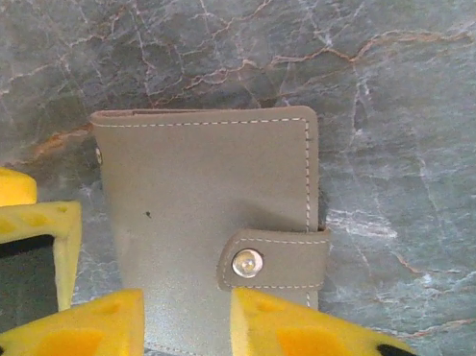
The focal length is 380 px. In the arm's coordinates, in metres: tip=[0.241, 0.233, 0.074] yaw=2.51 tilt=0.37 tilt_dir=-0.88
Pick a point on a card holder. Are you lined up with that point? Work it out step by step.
Card holder: pixel (202, 196)
Where the gripper would land: (227, 230)
Error right in the picture ~ -0.010 m
Error up in the picture ~ 0.010 m
Picture right, in the arm's axes = (cos(yaw), sin(yaw)) = (cos(2.51), sin(2.51)) = (-0.807, 0.590)
Picture up, in the arm's axes = (-sin(yaw), cos(yaw)) = (-0.590, -0.807)
Move = error right * picture right + error up * picture up = -0.010 * (-0.807, 0.590) + 0.010 * (-0.590, -0.807) = (0.002, -0.014) m
New position = tip + move = (0.241, 0.233) + (0.002, -0.014) = (0.243, 0.219) m
Distance to move = sqrt(0.002**2 + (-0.014)**2) = 0.014 m
Lined up (within 0.02 m)? 0.014 < 0.02, so yes
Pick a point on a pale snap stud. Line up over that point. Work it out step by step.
Pale snap stud: pixel (246, 264)
Where the gripper would land: (227, 230)
Error right in the picture ~ 0.008 m
Error up in the picture ~ -0.009 m
Picture right, in the arm's axes = (cos(yaw), sin(yaw)) = (cos(2.51), sin(2.51)) = (-0.807, 0.590)
Picture up, in the arm's axes = (-sin(yaw), cos(yaw)) = (-0.590, -0.807)
Move = error right * picture right + error up * picture up = 0.008 * (-0.807, 0.590) + (-0.009) * (-0.590, -0.807) = (-0.001, 0.012) m
New position = tip + move = (0.241, 0.233) + (-0.001, 0.012) = (0.240, 0.245) m
Distance to move = sqrt((-0.001)**2 + 0.012**2) = 0.012 m
Already lined up (within 0.02 m)? 0.012 < 0.02, so yes
